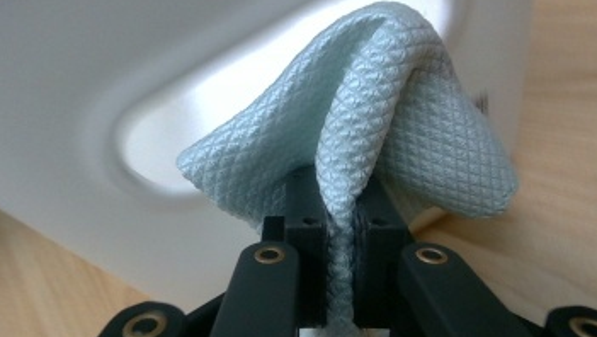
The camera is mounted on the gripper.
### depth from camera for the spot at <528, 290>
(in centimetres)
13.2 centimetres

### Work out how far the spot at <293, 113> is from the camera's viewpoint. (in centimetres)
9.1 centimetres

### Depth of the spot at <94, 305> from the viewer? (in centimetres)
20.2 centimetres

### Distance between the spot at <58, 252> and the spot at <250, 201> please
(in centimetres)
21.5 centimetres

